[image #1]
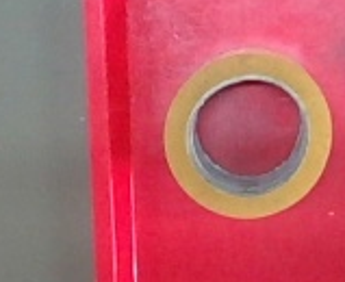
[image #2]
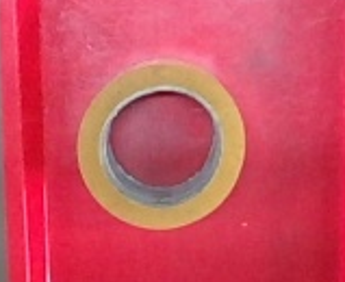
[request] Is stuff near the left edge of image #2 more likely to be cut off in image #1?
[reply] no
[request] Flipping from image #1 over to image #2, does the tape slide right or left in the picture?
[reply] left
